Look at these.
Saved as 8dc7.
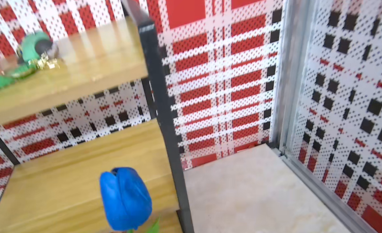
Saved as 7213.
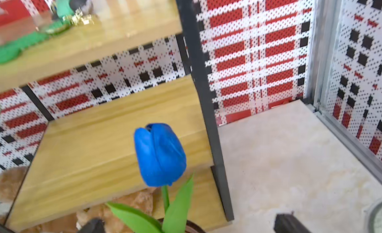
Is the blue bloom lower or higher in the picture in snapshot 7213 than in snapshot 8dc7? Higher.
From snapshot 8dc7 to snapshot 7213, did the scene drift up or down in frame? Up.
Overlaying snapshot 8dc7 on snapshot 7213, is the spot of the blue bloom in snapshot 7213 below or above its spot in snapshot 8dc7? Above.
